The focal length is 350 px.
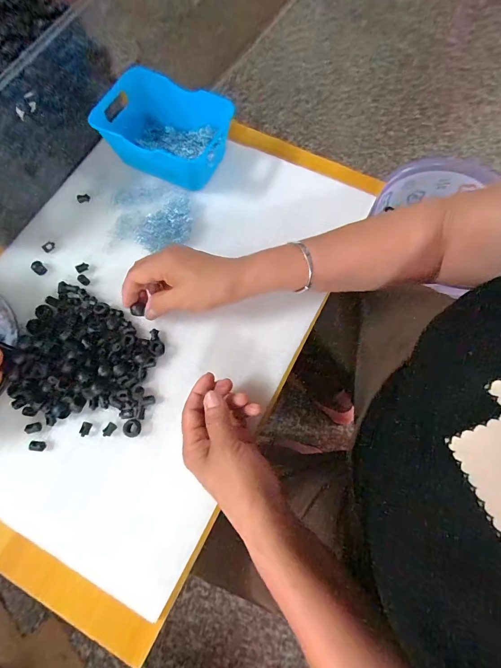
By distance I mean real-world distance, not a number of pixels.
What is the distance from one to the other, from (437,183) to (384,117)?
55.0 cm

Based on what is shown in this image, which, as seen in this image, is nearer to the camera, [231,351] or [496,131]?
[231,351]

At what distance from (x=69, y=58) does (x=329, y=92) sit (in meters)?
0.973

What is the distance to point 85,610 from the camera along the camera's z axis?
0.319 m

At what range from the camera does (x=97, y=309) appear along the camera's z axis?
0.393 meters

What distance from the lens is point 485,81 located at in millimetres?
1163

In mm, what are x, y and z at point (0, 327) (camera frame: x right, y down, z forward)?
(-260, -6, 362)

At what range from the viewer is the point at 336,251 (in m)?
0.359

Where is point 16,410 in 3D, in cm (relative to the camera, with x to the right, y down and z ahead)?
(-24.6, 8.0, 36.5)

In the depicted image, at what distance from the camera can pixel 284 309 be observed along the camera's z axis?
39.0cm

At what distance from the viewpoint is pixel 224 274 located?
347mm

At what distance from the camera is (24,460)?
0.351 metres

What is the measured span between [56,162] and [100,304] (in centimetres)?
19.2

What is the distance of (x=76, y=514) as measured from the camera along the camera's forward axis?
0.337 m

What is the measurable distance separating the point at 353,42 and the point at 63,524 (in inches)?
59.21

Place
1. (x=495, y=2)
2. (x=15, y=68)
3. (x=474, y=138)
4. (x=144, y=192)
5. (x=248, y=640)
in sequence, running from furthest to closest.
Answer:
1. (x=495, y=2)
2. (x=474, y=138)
3. (x=248, y=640)
4. (x=144, y=192)
5. (x=15, y=68)

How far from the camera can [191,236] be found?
434 mm

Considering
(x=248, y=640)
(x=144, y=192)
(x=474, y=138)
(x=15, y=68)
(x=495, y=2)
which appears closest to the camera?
(x=15, y=68)

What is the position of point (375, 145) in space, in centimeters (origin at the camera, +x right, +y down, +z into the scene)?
(39.8, -60.4, 111.1)

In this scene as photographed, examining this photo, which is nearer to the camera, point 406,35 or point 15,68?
point 15,68

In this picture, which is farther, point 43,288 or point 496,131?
point 496,131

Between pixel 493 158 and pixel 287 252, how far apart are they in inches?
44.64

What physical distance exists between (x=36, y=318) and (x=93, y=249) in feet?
0.346
